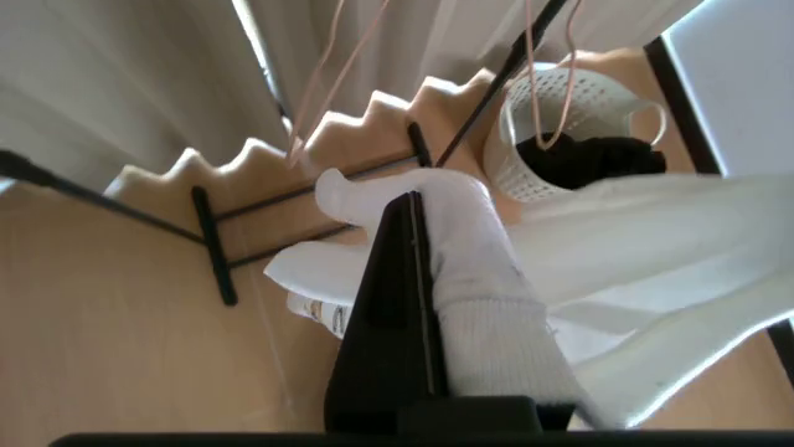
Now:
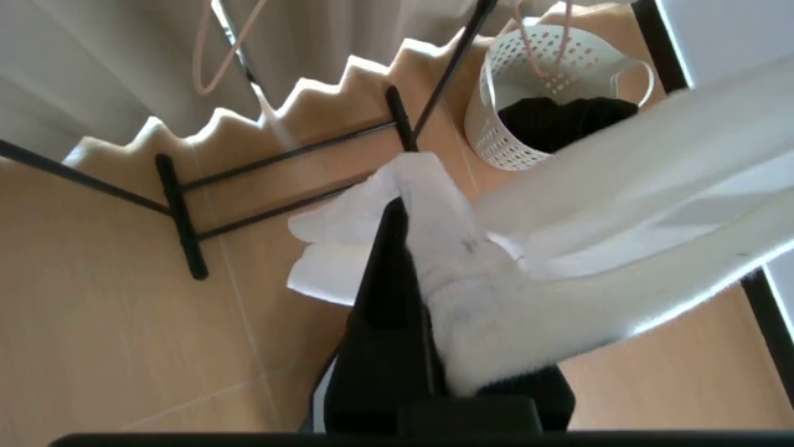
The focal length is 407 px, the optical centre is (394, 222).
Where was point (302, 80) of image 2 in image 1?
[328, 113]
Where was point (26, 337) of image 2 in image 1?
[66, 359]
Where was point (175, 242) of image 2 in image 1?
[207, 270]
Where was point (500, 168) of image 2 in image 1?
[518, 200]
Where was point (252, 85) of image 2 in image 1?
[282, 117]
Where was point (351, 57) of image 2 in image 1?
[375, 92]
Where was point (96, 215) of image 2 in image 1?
[134, 243]
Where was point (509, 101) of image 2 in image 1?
[526, 136]
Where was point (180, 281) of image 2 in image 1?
[211, 307]
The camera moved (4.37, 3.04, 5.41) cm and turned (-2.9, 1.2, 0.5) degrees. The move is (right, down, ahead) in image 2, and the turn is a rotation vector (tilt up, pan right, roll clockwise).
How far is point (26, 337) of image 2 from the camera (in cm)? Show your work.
Match in image 1: (66, 359)
Lens distortion: small
Corrected for the turn = (66, 359) rotated by (2.9, -1.2, -0.5) degrees = (58, 341)
Parallax in x = 58 - 26 = 32 px
Pixels from centre = 58 - 394 = -336 px
Depth = (focal length * move right - pixels from centre * move ahead) / parallax = (407 * 4.37 - (-336) * 5.41) / 32 = (1778.59 - (-1817.76)) / 32 = 3596.35 / 32 = 112.4 cm
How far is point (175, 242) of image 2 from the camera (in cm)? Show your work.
Match in image 1: (207, 270)
Lens distortion: small
Corrected for the turn = (207, 270) rotated by (2.9, -1.2, -0.5) degrees = (198, 251)
Parallax in x = 198 - 175 = 23 px
Pixels from centre = 198 - 394 = -196 px
Depth = (focal length * move right - pixels from centre * move ahead) / parallax = (407 * 4.37 - (-196) * 5.41) / 23 = (1778.59 - (-1060.36)) / 23 = 2838.95 / 23 = 123.4 cm
